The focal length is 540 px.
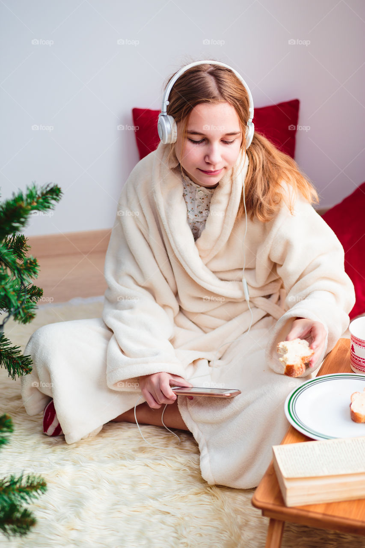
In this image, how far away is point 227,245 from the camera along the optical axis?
141cm

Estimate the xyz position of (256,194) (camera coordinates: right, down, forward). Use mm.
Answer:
(182, -195, 1330)

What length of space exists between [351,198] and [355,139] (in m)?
0.53

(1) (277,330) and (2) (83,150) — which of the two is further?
(2) (83,150)

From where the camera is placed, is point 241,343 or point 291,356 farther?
point 241,343

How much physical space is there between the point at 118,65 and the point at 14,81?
0.43 m

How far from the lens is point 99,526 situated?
105 centimetres

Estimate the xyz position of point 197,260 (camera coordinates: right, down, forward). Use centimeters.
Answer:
(4, -3, 137)

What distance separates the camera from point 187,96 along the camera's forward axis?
3.99ft

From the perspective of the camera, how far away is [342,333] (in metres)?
1.25

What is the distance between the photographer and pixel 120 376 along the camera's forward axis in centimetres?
125

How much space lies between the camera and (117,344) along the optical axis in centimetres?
131

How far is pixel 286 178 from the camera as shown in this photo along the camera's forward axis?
1.37m

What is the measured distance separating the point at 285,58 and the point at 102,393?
168cm

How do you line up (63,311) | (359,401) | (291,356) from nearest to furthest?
1. (359,401)
2. (291,356)
3. (63,311)

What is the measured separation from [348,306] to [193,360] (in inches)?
15.7

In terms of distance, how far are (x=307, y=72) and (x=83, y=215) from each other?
1.16 m

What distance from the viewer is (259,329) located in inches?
55.0

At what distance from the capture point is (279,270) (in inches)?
52.8

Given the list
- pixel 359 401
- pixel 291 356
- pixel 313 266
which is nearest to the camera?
pixel 359 401

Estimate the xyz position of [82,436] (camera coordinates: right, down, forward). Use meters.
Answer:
(-0.24, 0.39, 1.29)

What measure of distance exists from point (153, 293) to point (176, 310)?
0.25 feet
